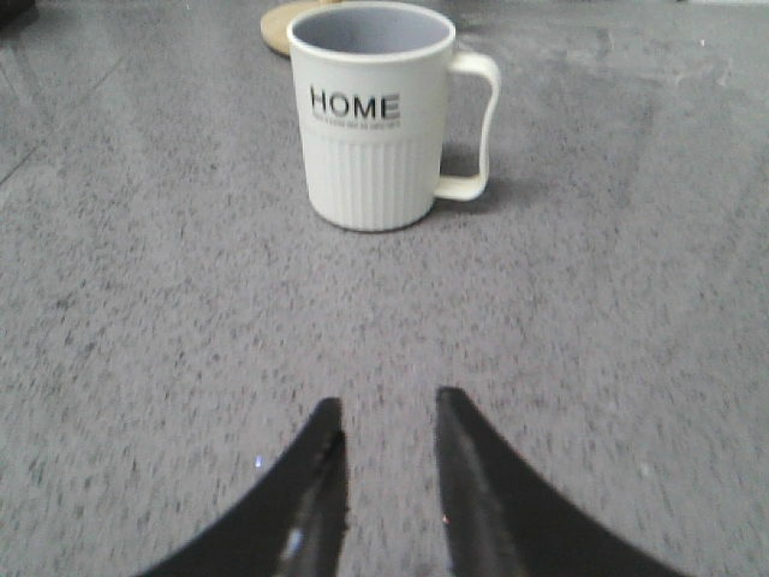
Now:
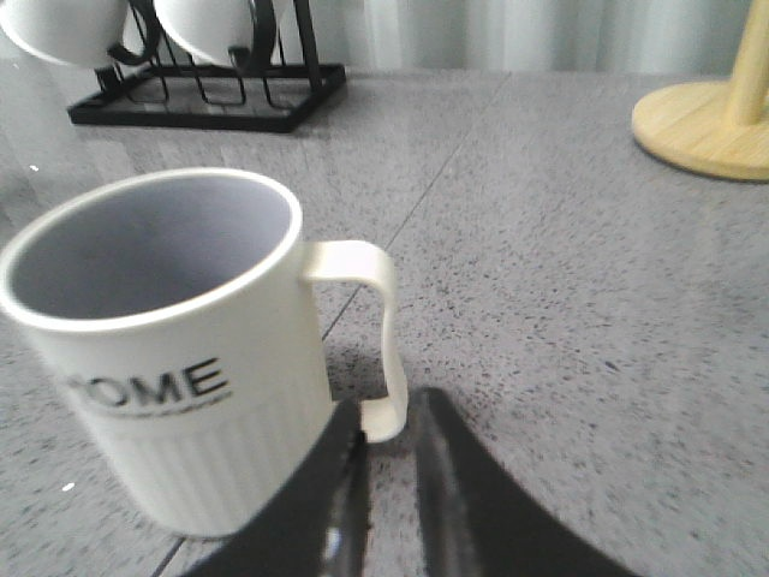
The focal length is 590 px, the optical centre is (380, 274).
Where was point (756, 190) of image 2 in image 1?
hidden
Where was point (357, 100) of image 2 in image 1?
[45, 19]
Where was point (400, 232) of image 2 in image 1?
[74, 110]
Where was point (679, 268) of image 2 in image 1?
[269, 117]
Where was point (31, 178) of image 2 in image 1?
out of view
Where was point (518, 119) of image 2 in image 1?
[184, 31]
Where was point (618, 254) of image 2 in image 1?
[233, 112]
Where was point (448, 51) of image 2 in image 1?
out of view
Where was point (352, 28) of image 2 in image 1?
out of view
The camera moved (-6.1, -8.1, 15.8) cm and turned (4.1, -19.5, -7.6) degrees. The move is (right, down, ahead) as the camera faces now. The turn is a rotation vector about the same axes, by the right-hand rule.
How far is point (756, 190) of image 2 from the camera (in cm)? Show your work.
In image 1: hidden, so can't triangulate
Depth by eye ≈ 34.0 cm
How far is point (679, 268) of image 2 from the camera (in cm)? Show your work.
In image 1: (269, 117)
Lens distortion: small
Corrected for the turn = (269, 117) rotated by (-4.1, 19.5, 7.6) degrees = (490, 162)
Shift in x = 490 - 679 = -189 px
Pixels from centre = 490 - 380 = 110 px
Depth = (focal length × move right - pixels from centre × move ahead) / shift = (590 × (-6.1) - 110 × 15.8) / (-189) = (-3599 - 1738) / (-189) = -5337 / (-189) = 28.2 cm
